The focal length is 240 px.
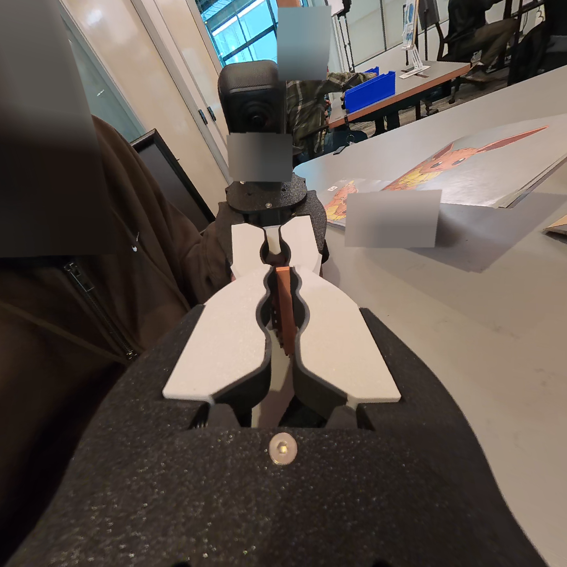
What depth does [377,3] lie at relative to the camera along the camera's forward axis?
14.749 ft

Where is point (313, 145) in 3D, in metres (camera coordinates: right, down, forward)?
(0.226, -1.054, 1.812)

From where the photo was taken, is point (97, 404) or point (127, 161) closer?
point (97, 404)

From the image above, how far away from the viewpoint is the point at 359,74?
1.51 metres

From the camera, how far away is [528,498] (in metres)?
0.11

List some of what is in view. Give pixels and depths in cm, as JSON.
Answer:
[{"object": "grey table", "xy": [429, 337], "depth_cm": 17.6}, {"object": "brown zipped jacket", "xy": [92, 291], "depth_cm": 26.6}]

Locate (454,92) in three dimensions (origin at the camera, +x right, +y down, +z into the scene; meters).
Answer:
(2.271, -2.546, 3.167)

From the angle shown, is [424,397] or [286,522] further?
[424,397]

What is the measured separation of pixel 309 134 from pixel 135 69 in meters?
1.80

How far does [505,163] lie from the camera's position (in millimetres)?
177

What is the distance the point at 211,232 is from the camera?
325 mm

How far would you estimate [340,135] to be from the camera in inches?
65.05

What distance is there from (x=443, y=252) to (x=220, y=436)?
10.03 inches

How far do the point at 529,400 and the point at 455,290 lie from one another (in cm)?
8.9

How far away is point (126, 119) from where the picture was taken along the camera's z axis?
1992mm

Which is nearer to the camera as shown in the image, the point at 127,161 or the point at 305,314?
the point at 305,314

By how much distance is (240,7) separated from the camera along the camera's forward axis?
12.824ft
